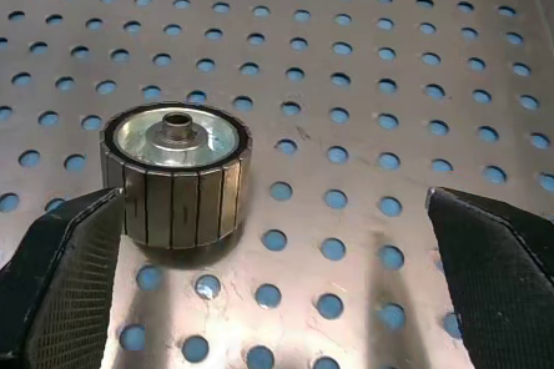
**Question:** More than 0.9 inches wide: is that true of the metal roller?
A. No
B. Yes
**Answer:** B. Yes

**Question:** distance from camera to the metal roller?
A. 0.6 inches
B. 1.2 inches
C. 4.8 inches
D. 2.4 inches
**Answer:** C. 4.8 inches

